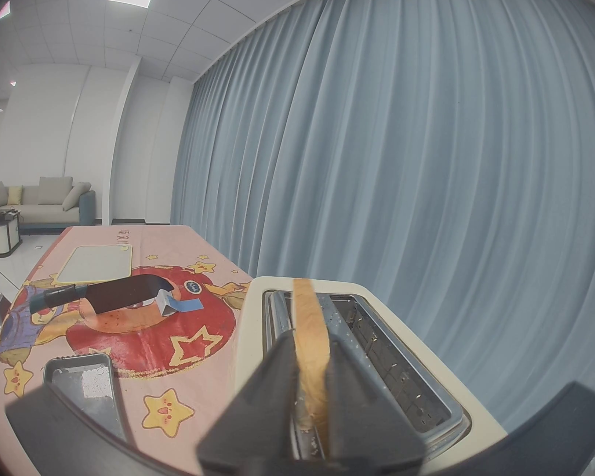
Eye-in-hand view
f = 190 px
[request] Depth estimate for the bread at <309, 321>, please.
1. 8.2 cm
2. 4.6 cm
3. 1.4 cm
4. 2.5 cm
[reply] 1
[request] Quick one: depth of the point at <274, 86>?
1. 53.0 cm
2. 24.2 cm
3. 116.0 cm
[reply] 3
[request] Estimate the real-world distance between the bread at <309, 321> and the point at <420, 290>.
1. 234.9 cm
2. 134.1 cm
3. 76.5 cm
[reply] 3
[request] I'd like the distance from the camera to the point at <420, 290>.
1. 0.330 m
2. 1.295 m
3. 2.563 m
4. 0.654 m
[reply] 4
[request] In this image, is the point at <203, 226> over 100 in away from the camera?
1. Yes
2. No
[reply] 2
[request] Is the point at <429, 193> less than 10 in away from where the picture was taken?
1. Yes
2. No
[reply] 2
